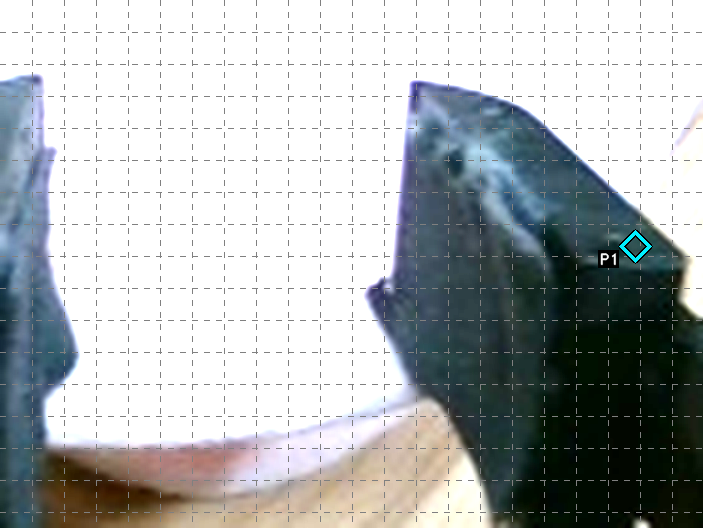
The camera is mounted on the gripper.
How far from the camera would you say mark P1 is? about 3.0 inches
